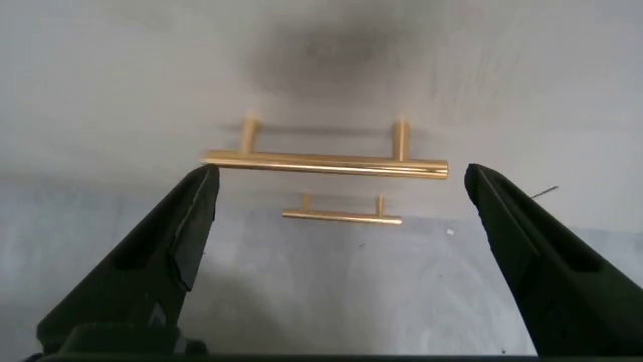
> Estimate how far the point at (487, 268) lies from the point at (438, 334) in the physical scene.
0.126 m
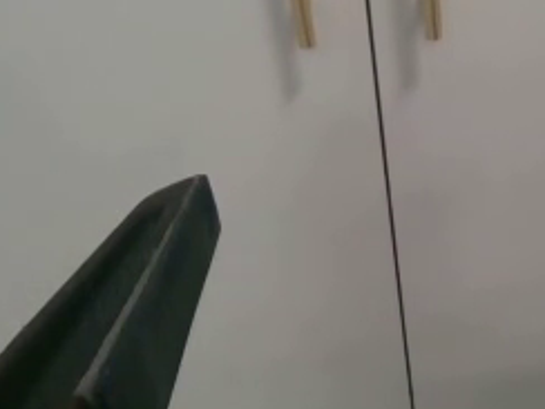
> Estimate how far the point at (508, 21) lies from the point at (479, 224) in the physical scene.
0.159 m
